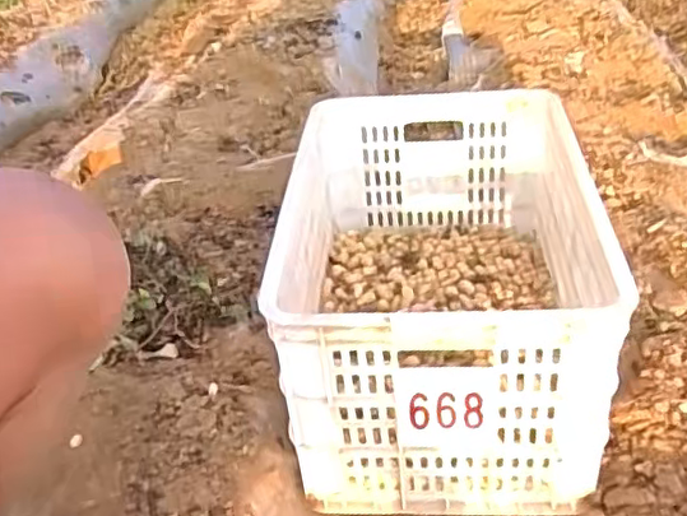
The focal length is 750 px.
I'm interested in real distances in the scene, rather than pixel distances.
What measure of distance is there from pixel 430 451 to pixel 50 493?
1.332 feet

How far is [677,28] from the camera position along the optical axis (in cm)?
256.9

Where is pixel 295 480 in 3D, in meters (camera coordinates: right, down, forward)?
(-0.056, 0.258, 0.875)

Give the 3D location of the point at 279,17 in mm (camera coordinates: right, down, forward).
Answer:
(-210, -792, 2436)

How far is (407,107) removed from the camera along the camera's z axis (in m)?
1.142

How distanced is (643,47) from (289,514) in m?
1.688

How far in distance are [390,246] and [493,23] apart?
147.9cm

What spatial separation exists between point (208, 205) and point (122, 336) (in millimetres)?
424

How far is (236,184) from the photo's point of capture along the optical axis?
4.591 ft

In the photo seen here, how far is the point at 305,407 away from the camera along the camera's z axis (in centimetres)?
79.2

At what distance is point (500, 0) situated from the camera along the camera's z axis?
2526 millimetres

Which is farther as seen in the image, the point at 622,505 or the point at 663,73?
the point at 663,73

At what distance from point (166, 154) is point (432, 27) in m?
1.424

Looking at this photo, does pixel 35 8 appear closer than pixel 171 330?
No

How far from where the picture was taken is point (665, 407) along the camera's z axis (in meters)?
0.897

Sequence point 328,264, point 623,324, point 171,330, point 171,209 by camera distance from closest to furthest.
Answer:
1. point 623,324
2. point 171,330
3. point 328,264
4. point 171,209

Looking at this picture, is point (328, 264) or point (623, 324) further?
point (328, 264)

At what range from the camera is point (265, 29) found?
2.320 metres

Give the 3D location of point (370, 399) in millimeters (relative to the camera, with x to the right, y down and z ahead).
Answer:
(28, 146, 775)

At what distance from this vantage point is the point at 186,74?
6.272 feet

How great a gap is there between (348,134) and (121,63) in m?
1.569

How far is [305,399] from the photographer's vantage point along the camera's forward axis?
2.576 feet

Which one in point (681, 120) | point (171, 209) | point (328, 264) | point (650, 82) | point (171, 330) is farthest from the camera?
point (650, 82)
